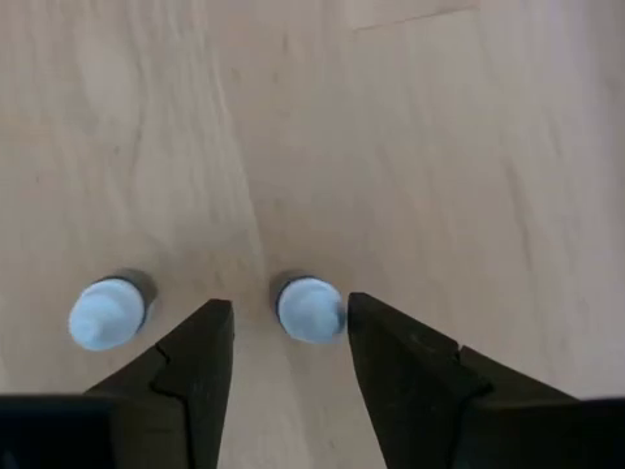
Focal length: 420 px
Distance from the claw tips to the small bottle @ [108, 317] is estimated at 0.046 metres.
